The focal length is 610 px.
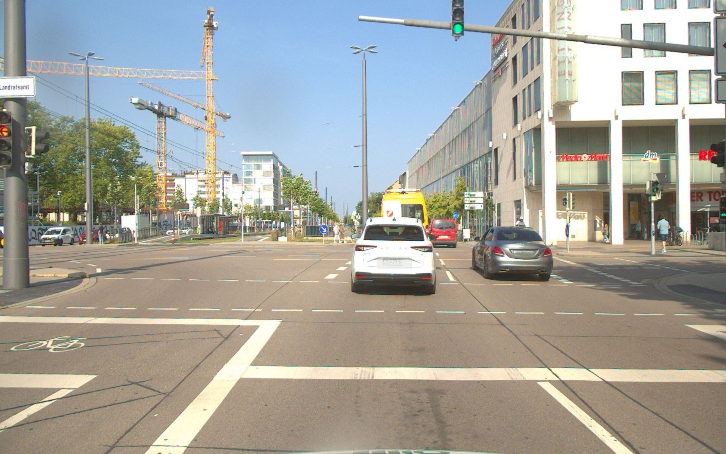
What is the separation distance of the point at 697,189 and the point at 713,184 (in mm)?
2221

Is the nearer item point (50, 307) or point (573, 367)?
point (573, 367)

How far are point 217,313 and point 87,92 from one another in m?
45.4

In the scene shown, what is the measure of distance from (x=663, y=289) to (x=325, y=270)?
9.59 m

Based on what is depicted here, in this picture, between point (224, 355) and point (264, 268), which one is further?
point (264, 268)

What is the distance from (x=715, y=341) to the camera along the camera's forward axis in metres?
8.21

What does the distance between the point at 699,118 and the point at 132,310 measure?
1908 inches

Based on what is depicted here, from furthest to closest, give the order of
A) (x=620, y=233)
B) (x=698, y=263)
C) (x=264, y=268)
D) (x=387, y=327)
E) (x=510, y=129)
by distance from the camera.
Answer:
(x=510, y=129) → (x=620, y=233) → (x=698, y=263) → (x=264, y=268) → (x=387, y=327)

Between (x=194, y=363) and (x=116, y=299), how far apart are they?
5.74 metres

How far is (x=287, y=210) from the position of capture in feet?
205

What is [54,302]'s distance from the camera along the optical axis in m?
11.3

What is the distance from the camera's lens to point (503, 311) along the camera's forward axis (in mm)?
10720

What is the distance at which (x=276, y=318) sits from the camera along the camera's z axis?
31.8 ft

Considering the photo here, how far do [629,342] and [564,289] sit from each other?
6.31 m

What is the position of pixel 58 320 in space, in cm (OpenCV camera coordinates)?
(-474, 142, 933)

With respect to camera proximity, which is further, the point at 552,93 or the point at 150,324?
the point at 552,93

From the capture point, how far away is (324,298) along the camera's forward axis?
12.2 m

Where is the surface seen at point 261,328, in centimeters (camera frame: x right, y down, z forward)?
(-156, 145, 885)

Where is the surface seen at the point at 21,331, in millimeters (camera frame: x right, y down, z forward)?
(-4758, 1418, 8361)

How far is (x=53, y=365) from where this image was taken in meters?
6.45

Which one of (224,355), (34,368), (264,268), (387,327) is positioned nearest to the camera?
(34,368)

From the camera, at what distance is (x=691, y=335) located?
8.70m

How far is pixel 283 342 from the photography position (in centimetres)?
800
